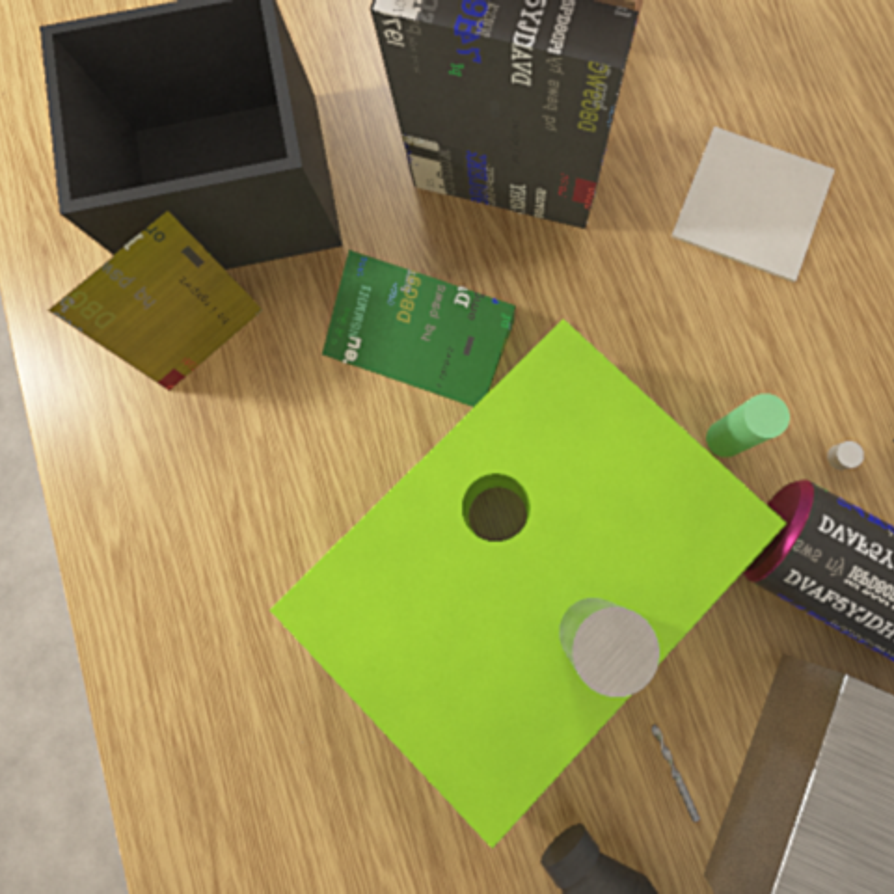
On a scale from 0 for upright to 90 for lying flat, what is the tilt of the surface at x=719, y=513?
90 deg
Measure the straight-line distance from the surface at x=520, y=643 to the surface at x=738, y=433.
16 centimetres
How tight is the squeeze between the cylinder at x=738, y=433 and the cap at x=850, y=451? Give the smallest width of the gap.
5 centimetres
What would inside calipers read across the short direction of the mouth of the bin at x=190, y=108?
10 centimetres
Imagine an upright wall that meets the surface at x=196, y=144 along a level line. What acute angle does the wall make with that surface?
90 deg
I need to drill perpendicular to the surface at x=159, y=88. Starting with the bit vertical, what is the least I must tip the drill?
90 deg
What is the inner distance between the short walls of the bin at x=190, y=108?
12 centimetres
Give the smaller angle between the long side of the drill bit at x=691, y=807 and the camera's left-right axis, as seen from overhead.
67 deg
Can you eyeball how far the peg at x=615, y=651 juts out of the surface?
7 centimetres
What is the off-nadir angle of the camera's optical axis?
11 deg
